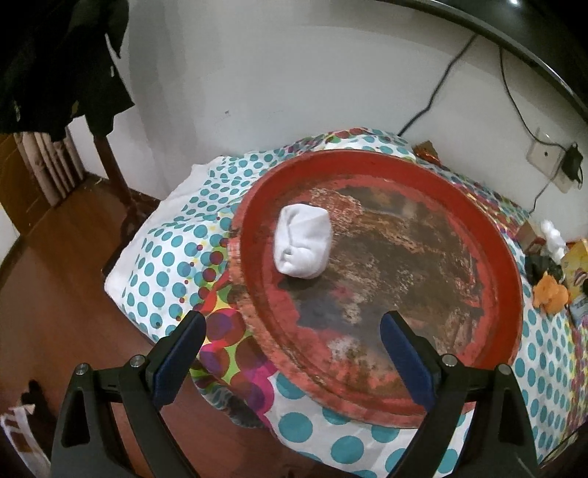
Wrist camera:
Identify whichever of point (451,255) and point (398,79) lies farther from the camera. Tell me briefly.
Point (398,79), by depth.
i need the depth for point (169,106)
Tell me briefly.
Estimated at 22.4 inches.
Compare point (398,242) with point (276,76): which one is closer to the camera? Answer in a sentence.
I'd say point (398,242).
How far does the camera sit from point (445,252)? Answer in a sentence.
I'd estimate 9.0 inches.
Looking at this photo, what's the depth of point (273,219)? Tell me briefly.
Approximately 9.6 inches.
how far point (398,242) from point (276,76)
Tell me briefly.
Just about 17.6 inches.
